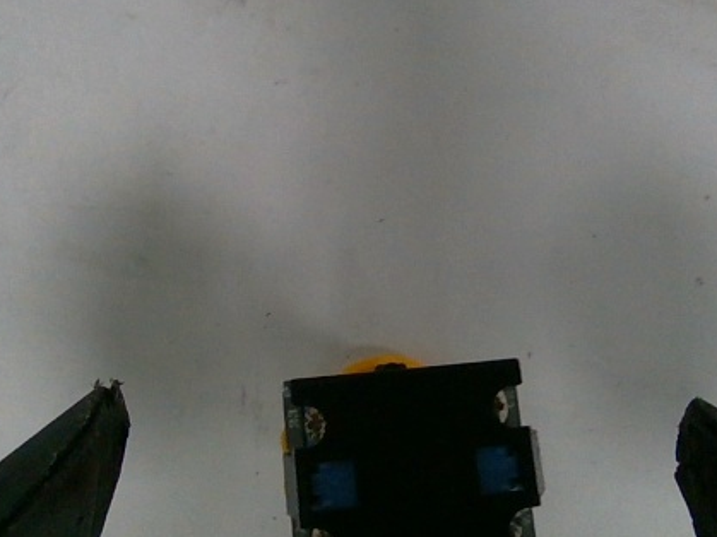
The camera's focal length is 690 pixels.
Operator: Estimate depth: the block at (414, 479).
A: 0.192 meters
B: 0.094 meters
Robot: B
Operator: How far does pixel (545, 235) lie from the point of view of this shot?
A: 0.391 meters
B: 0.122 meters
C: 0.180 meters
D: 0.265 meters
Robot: C
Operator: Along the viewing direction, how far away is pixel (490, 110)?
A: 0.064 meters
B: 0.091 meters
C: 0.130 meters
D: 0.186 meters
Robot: D
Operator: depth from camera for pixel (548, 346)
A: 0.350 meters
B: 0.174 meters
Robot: B
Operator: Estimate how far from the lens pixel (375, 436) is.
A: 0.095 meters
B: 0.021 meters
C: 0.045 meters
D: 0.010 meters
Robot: A
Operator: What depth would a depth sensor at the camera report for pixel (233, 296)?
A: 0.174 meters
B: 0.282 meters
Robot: A
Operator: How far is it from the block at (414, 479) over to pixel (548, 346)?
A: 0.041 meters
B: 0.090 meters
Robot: B
